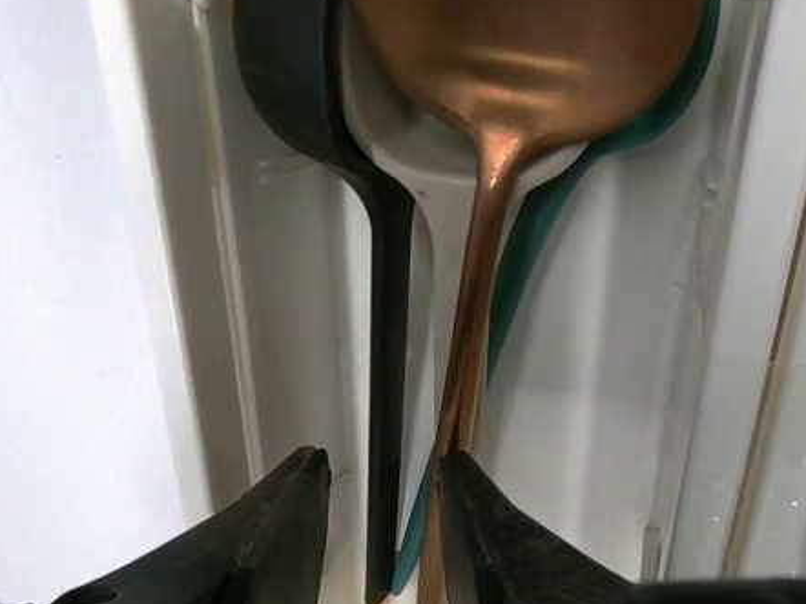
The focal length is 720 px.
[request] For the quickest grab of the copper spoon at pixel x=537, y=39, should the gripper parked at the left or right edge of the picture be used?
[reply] Right.
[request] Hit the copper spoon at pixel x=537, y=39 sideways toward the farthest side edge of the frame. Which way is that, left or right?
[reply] Left.
